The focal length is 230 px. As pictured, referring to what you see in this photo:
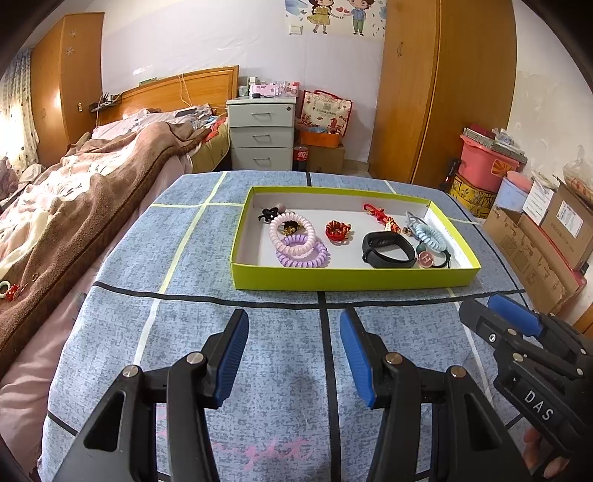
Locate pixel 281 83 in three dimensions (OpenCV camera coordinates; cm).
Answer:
(-8.1, -117.0, 123.7)

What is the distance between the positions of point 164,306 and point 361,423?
192mm

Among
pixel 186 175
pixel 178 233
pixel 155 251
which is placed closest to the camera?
pixel 155 251

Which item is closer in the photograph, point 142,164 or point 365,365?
point 365,365

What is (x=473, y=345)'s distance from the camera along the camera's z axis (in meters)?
0.163

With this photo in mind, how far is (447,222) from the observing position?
0.881ft

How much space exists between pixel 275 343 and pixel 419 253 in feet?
0.656

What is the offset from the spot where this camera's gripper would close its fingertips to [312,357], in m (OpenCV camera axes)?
(0.016, 0.044, 0.034)

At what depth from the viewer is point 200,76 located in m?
1.186

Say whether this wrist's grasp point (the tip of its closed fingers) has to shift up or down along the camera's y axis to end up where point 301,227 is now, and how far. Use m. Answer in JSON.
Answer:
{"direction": "up", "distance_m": 0.069}

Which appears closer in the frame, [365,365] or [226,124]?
[365,365]

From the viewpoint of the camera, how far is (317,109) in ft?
4.367

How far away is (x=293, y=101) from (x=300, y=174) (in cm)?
97.7

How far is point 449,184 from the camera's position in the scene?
923 millimetres

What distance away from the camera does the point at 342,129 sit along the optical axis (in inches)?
55.83

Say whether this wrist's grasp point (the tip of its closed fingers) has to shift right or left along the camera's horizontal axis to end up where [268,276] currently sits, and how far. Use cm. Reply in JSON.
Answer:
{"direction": "left", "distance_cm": 2.1}

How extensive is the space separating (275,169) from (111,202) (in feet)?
3.494

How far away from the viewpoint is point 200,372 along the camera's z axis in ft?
0.224

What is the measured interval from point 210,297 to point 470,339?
10.36 inches

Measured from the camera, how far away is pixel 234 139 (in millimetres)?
1205

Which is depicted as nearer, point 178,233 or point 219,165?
point 178,233

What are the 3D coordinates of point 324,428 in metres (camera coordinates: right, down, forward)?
(0.021, 0.118, 0.121)

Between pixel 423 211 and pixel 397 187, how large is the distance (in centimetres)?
9.8

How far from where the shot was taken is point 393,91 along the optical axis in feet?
3.430

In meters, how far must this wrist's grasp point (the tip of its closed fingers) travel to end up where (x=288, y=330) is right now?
0.056

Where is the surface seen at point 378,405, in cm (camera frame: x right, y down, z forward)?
(2.9, 5.1, 6.1)

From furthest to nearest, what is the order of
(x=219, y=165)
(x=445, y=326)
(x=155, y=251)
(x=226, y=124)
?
(x=219, y=165) → (x=226, y=124) → (x=155, y=251) → (x=445, y=326)
